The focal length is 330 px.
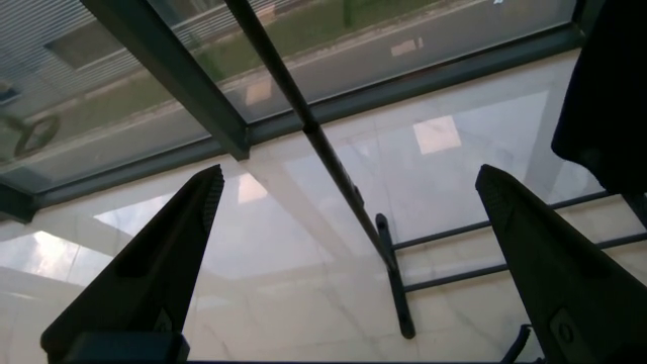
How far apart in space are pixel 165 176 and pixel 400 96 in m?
1.19

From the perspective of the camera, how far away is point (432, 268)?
1090 mm

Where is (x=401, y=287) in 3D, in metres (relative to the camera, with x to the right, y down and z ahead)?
(0.254, 0.341, 1.060)

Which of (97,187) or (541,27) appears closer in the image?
(541,27)

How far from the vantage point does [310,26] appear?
4.037 feet

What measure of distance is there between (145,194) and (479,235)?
4.940ft

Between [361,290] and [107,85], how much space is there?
4.121 feet

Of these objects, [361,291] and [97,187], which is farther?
[97,187]

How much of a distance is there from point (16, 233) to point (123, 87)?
121.6 cm

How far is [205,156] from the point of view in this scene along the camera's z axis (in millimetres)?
1594

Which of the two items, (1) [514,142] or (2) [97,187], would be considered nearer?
(1) [514,142]

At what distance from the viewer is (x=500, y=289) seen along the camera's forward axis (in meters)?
1.00

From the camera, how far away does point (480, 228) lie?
1.09 meters

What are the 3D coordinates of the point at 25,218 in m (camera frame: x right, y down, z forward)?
(-1.621, 0.209, 1.794)

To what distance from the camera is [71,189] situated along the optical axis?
5.760ft

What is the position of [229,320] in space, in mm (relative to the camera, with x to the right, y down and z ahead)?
(-341, 514, 1220)

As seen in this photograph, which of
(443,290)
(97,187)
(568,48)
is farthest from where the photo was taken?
(97,187)

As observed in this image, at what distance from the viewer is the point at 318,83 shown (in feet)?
4.69

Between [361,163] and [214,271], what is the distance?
73.6 cm

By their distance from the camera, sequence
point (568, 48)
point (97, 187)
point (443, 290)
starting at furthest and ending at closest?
1. point (97, 187)
2. point (568, 48)
3. point (443, 290)

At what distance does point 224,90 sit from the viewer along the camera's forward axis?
142.1 centimetres

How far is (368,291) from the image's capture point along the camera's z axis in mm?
1120

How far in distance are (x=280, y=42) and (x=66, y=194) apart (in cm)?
144.3
